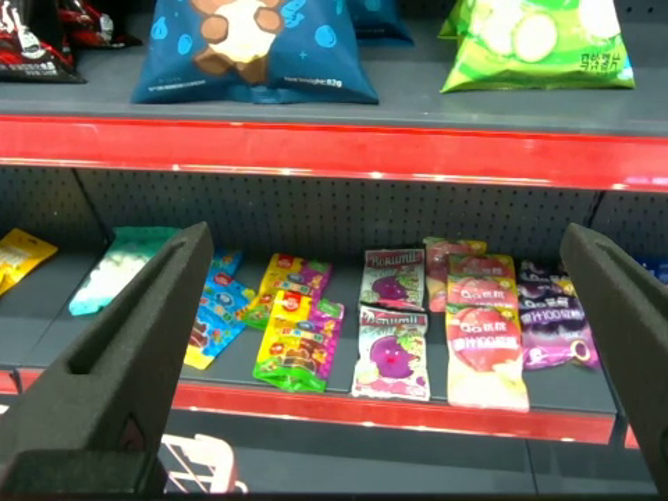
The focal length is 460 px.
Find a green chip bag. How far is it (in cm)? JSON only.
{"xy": [540, 43], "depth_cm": 38.8}
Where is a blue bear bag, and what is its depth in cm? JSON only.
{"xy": [249, 50], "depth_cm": 35.9}
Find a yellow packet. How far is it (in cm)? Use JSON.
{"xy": [14, 256], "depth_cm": 91.9}
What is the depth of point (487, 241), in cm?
84.1
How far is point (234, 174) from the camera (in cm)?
81.4
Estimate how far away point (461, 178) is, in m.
0.370
